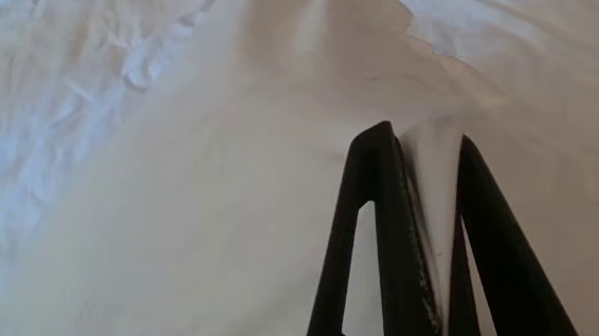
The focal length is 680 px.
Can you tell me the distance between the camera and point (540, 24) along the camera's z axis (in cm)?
62.9

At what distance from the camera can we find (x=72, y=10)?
3.009 feet

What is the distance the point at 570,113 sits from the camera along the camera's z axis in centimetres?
55.7

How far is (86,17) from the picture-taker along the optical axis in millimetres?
896

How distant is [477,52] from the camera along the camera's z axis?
0.64 m

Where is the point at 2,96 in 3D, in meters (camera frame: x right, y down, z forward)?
(-0.354, -0.086, 0.854)

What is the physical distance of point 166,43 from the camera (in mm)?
797

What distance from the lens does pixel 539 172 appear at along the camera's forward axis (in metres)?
0.53

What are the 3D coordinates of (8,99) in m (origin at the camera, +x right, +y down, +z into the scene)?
(-0.342, -0.081, 0.843)

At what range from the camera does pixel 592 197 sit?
0.51 metres

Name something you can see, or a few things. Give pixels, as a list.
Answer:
- white duvet (323, 30)
